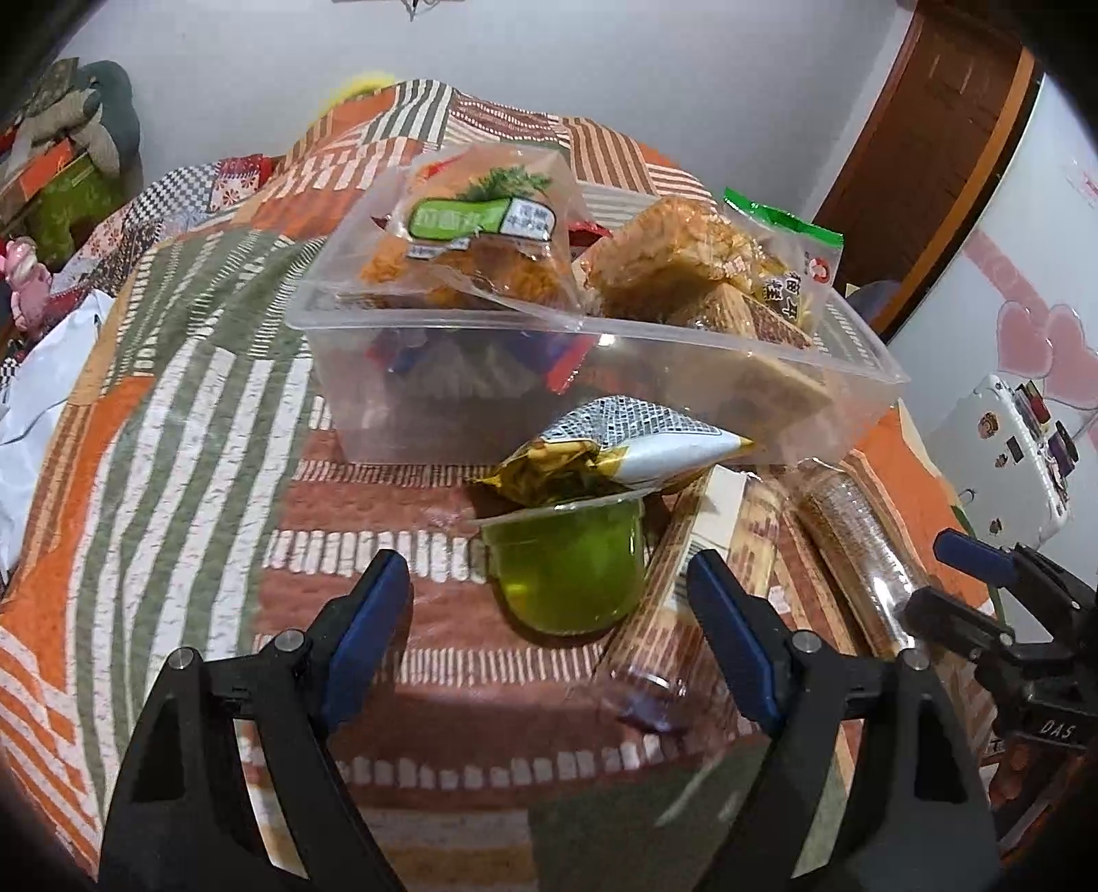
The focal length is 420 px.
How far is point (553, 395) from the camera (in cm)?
13.6
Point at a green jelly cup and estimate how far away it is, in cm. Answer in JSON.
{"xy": [566, 565], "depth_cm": 10.9}
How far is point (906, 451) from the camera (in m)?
0.250
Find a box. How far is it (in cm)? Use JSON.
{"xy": [417, 385], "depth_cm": 12.4}
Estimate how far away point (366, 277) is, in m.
0.107
